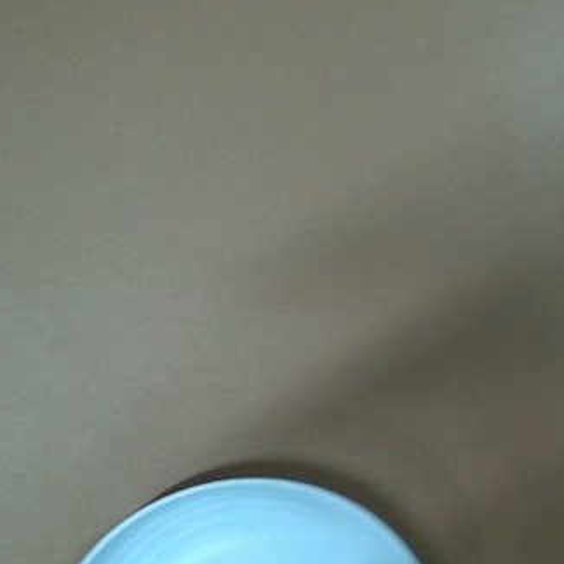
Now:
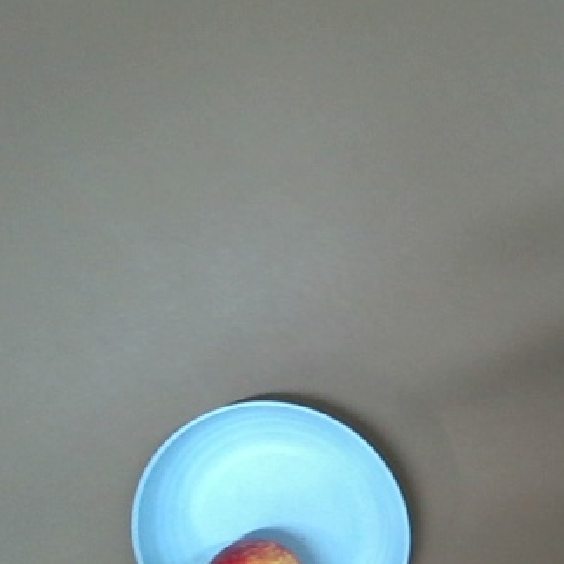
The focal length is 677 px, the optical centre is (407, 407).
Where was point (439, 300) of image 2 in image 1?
[419, 305]
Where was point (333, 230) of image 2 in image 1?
[264, 235]
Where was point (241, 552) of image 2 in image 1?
out of view
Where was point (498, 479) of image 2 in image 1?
[527, 519]
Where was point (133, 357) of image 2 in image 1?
[3, 457]
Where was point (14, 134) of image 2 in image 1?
out of view
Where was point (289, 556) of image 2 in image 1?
out of view
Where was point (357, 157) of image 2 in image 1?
[282, 132]
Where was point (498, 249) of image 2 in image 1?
[483, 229]
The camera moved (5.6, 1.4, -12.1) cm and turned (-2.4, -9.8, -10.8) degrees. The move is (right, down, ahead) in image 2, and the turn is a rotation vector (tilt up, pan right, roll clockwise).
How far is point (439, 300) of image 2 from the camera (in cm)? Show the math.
Match in image 1: (419, 305)
Lens distortion: small
Without the rotation = (419, 305) rotated by (2.4, 9.8, 10.8) degrees = (559, 289)
Shift in x = 559 − 439 = 120 px
Pixels from centre = 559 − 407 = 152 px
Depth = (focal length × move right − pixels from centre × move ahead) / shift = (677 × 5.6 − 152 × (-12.1)) / 120 = (3791.2 − (-1839.2)) / 120 = 5630.4 / 120 = 46.9 cm
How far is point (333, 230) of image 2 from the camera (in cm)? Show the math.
Match in image 1: (264, 235)
Lens distortion: small
Without the rotation = (264, 235) rotated by (2.4, 9.8, 10.8) degrees = (417, 195)
Shift in x = 417 − 333 = 84 px
Pixels from centre = 417 − 407 = 10 px
Depth = (focal length × move right − pixels from centre × move ahead) / shift = (677 × 5.6 − 10 × (-12.1)) / 84 = (3791.2 − (-121)) / 84 = 3912.2 / 84 = 46.6 cm
